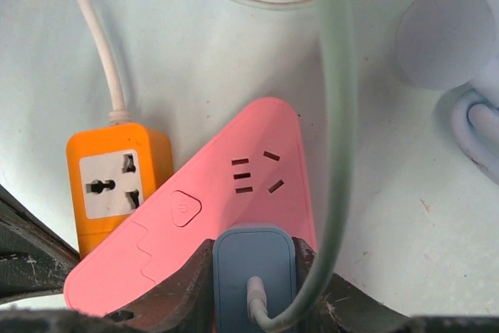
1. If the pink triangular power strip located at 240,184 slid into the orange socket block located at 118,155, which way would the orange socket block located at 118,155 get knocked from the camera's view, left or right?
left
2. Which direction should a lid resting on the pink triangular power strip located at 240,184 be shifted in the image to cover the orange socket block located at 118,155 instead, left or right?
left
